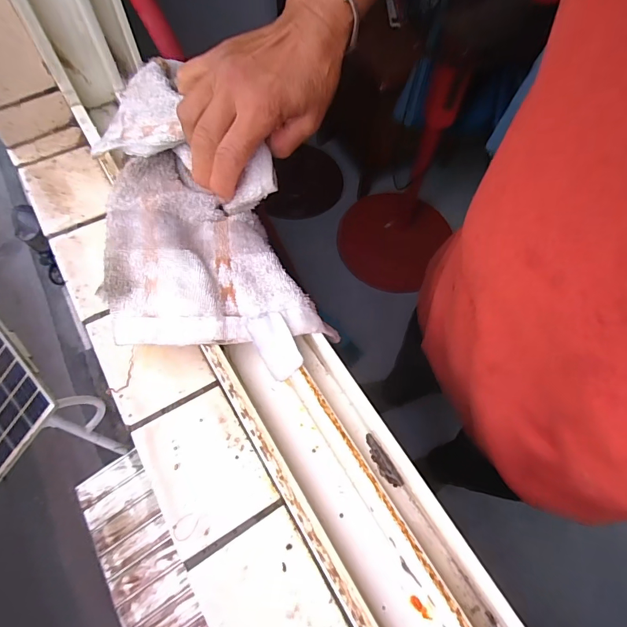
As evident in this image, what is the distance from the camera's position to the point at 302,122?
1.031ft

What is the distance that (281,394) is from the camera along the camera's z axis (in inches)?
11.96

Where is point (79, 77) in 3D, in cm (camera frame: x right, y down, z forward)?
(-23.1, -23.4, 41.4)

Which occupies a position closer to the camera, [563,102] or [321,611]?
[563,102]

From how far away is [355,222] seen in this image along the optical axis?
1491mm

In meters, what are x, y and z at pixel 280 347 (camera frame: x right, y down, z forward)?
(-0.023, 0.024, 0.289)

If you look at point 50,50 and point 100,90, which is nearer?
point 50,50

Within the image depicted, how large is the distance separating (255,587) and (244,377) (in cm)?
13.8

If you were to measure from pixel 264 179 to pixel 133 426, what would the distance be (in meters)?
0.213

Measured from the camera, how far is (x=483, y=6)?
0.700 meters

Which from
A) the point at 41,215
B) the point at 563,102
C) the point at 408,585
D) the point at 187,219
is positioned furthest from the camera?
the point at 41,215

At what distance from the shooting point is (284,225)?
59.40 inches

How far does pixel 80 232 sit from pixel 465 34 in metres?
0.780

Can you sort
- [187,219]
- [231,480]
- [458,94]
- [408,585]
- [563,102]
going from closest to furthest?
[563,102] < [408,585] < [231,480] < [187,219] < [458,94]

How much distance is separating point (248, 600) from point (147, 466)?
114 millimetres

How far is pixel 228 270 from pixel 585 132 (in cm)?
23.9

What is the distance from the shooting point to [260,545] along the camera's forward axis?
0.280m

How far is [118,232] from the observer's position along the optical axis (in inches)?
12.87

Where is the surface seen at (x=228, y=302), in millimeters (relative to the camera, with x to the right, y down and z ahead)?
(-65, -9, 314)

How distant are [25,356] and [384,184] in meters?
2.025

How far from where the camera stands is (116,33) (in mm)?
394

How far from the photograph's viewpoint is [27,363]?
2161 millimetres

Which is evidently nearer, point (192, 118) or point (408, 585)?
point (408, 585)
